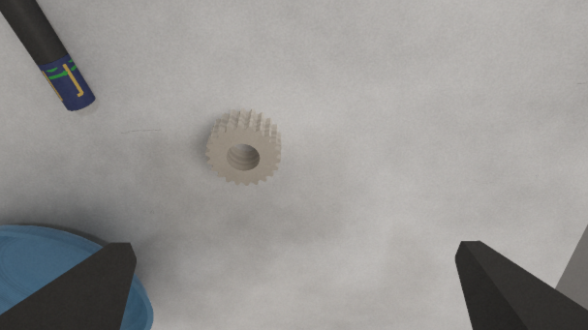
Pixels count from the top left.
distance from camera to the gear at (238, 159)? Approximately 6.1 inches
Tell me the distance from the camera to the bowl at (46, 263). Approximately 7.9 inches
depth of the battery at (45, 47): Approximately 4.9 inches
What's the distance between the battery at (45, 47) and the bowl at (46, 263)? Approximately 5.0 inches
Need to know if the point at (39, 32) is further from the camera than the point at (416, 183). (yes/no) No
